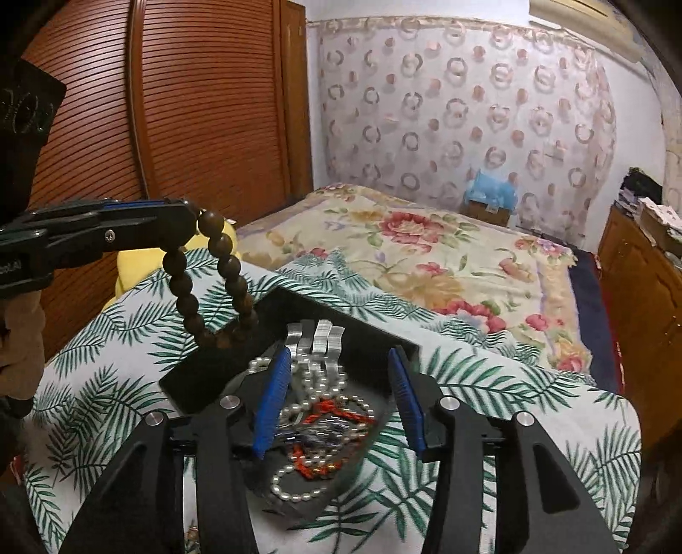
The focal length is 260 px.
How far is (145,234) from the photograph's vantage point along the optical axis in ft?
0.284

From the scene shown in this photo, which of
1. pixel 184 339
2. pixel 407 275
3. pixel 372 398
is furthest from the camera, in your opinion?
pixel 407 275

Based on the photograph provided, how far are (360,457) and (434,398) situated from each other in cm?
7.4

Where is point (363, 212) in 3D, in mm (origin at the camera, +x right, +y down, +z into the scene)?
(107, -339, 1156)

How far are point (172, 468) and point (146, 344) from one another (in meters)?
0.254

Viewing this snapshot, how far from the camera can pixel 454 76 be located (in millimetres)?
1221

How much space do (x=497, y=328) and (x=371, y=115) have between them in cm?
181.2

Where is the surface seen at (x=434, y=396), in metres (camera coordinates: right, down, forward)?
(0.033, 0.038, 0.081)

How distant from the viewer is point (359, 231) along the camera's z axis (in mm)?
1033

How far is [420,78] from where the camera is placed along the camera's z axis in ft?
4.417

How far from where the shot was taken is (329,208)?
115.1cm

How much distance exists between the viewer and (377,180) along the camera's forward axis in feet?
6.540

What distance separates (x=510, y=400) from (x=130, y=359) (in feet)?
1.239

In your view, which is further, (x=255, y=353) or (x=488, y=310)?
(x=488, y=310)

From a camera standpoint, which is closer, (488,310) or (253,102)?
(488,310)

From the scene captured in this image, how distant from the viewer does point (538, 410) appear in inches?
6.10

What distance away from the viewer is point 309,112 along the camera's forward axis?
1836 millimetres
